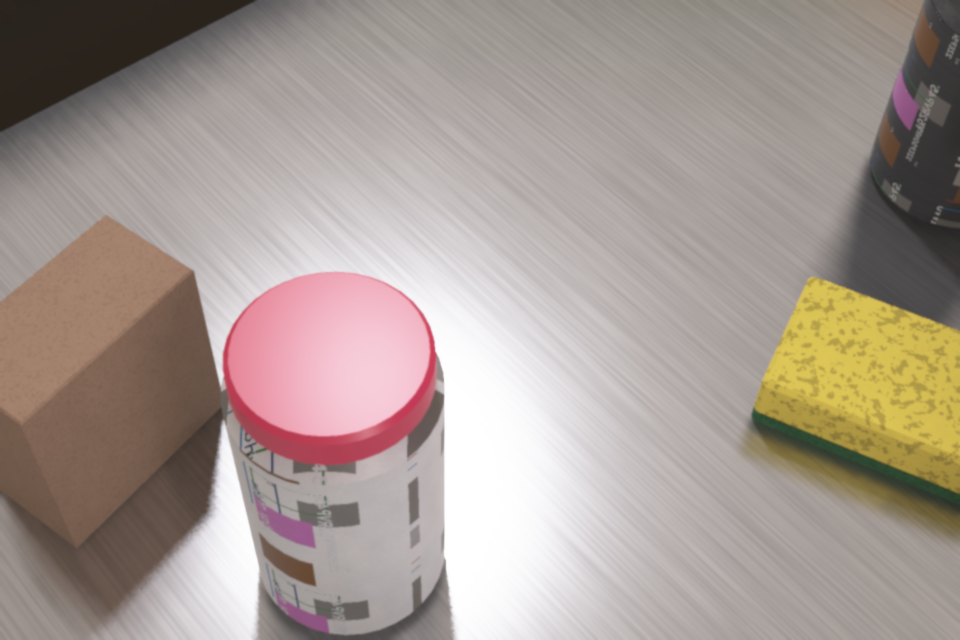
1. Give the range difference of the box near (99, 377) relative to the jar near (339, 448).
3.0 inches
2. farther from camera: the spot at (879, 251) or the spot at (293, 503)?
The spot at (879, 251)
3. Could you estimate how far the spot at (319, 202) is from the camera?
25.1 inches
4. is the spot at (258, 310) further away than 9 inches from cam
Yes
